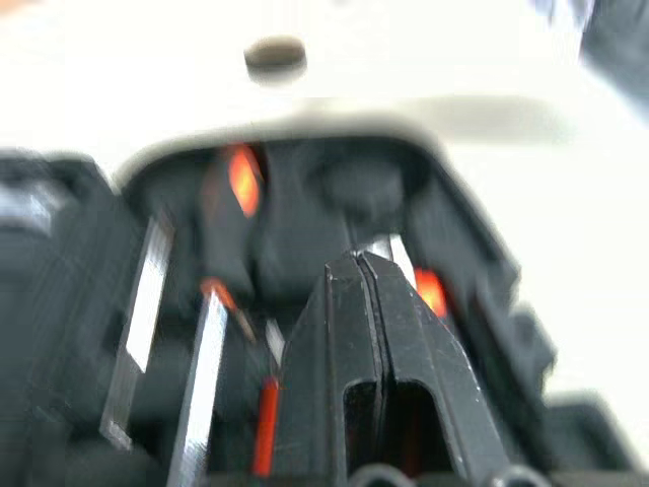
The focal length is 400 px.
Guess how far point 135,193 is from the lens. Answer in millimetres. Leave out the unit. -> 167
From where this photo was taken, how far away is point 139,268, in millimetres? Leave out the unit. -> 143
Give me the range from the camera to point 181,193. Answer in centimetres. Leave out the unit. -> 17.5
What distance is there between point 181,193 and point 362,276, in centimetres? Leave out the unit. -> 12.4
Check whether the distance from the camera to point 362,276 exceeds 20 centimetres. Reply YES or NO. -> NO
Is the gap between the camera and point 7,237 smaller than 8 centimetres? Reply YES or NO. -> NO
